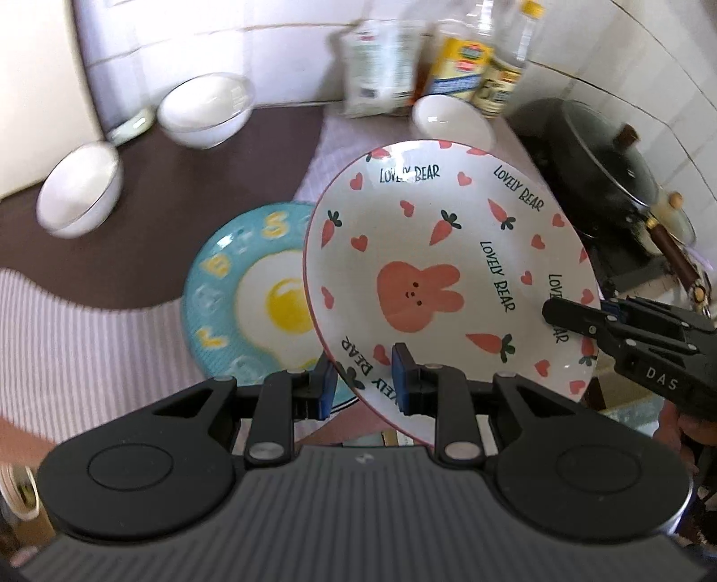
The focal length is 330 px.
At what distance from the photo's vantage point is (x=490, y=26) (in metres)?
0.33

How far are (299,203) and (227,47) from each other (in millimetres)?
241

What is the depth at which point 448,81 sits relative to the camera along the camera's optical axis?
0.39m

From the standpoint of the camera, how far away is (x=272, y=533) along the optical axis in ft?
0.13

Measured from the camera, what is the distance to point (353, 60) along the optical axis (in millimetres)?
372

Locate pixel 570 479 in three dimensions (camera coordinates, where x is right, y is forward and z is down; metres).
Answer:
(0.040, 0.047, 0.038)

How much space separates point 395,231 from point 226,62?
1.140 ft

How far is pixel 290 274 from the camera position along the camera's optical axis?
12.56 inches

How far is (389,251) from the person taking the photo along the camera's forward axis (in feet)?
0.67

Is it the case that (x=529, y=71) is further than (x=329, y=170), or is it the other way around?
(x=529, y=71)

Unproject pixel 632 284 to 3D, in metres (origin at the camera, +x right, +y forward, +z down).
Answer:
(0.601, 0.570, 0.010)

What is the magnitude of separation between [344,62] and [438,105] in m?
0.14

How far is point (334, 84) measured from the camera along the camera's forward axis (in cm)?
43.1

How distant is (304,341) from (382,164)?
0.567 ft

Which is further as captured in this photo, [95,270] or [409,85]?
[409,85]

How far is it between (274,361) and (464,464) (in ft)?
0.82

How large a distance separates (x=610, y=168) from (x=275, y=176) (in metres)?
0.51

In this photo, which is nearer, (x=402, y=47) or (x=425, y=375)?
(x=425, y=375)

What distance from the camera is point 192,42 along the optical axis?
291 millimetres

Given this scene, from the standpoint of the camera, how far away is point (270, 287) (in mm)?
311

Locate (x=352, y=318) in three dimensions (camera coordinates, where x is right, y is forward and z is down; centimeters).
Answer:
(-0.6, 17.0, 2.0)

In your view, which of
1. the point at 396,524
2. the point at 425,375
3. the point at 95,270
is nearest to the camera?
the point at 396,524

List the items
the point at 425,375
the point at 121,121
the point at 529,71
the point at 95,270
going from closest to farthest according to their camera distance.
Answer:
the point at 425,375, the point at 95,270, the point at 121,121, the point at 529,71
